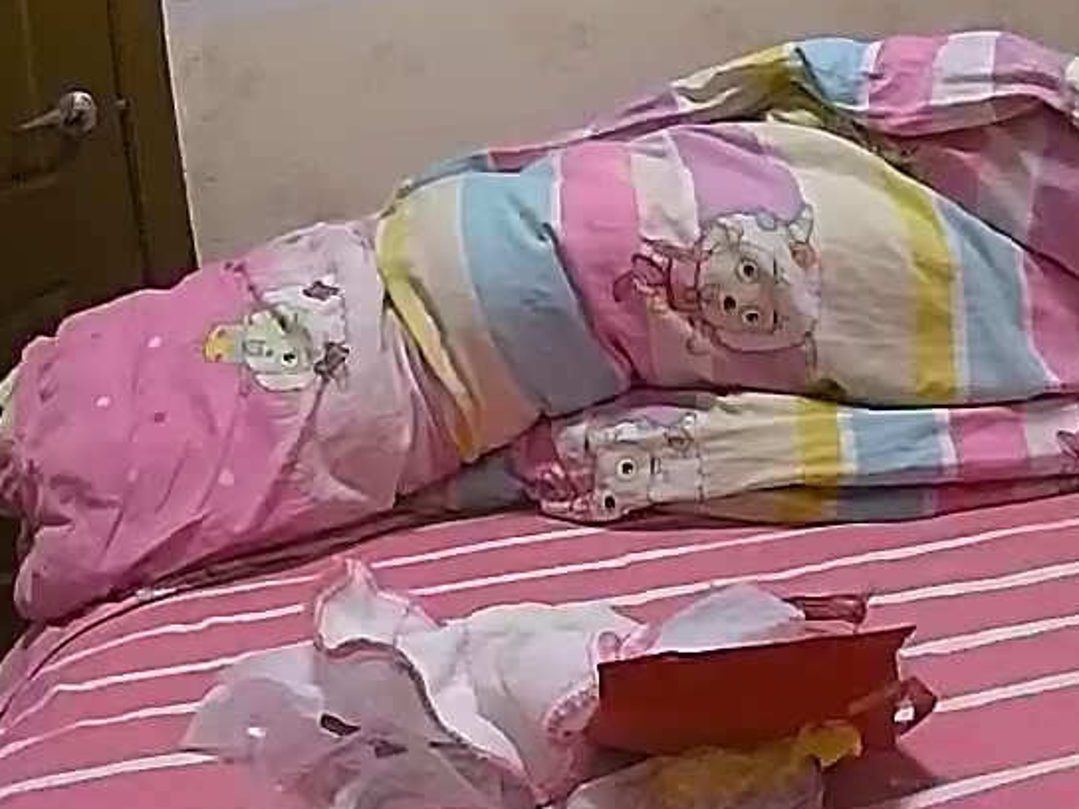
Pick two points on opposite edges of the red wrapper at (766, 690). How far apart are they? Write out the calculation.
Real size ~ 11.5 cm
Endpoints: (596, 701), (903, 682)
Apparent size = sqrt((903 - 596)**2 + (701 - 682)**2) = 308 px
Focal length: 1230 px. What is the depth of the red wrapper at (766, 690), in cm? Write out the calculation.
Distance = focal length * real size / apparent size = 1230 * 11.5 / 308 = 45.9 cm
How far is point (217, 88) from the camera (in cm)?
174.7
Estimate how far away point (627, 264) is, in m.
0.808
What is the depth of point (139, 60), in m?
1.676
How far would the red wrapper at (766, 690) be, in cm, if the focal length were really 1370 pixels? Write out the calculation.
Distance = focal length * real size / apparent size = 1370 * 11.5 / 308 = 51.2 cm
